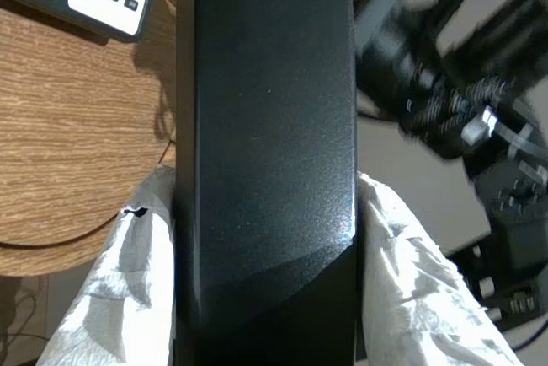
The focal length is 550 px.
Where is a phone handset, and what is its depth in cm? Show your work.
Pixel: (272, 158)
Edge pixels: (176, 200), (354, 198)
Size in the image = √((354 − 176)² + (200 − 198)²) = 178 px
Real size ≈ 3.0 cm
Distance = focal length × real size / size in the image = 550 × 3.0 / 178 = 9.3 cm
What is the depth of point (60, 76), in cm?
37.4
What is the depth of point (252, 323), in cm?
9.1
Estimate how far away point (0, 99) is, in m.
0.34
